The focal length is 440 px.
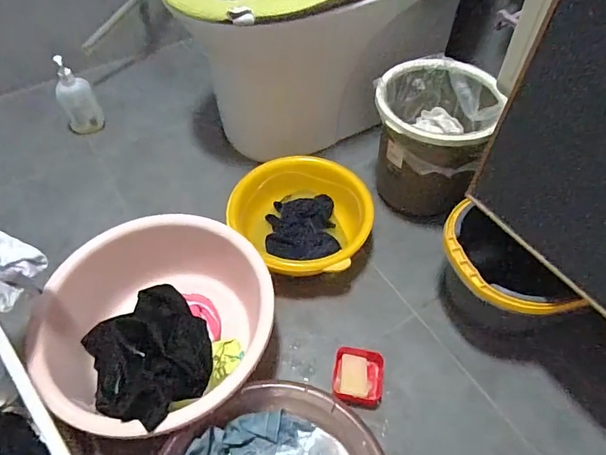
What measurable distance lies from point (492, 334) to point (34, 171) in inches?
46.90

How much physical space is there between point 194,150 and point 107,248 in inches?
17.03

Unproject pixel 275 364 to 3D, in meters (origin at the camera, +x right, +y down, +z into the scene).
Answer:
(-0.052, 0.256, 0.821)

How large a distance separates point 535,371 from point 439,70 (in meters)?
0.63

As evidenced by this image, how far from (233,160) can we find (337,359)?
1.932 feet

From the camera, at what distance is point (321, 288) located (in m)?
0.91

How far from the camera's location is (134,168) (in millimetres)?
1176

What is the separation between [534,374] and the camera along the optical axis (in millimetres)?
807

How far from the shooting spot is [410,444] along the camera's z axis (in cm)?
74.5

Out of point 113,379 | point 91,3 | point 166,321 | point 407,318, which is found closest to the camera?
point 113,379

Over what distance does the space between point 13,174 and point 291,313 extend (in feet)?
2.78

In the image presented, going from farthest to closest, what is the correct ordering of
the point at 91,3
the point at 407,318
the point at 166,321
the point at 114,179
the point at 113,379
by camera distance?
the point at 91,3, the point at 114,179, the point at 407,318, the point at 166,321, the point at 113,379

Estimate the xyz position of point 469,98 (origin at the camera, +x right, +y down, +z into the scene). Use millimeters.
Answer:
(355, -275, 940)

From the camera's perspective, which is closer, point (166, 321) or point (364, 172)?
point (166, 321)

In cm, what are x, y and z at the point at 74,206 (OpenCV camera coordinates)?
(-56.3, -5.1, 108.5)

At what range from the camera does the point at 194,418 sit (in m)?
0.64

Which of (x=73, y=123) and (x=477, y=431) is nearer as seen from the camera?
(x=477, y=431)

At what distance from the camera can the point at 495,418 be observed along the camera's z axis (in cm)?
76.7

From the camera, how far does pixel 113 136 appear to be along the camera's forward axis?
49.57 inches

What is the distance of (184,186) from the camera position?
112.5 centimetres

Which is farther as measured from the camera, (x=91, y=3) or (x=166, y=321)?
(x=91, y=3)

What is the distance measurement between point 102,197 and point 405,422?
2.874 ft

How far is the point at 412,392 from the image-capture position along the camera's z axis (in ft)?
2.62
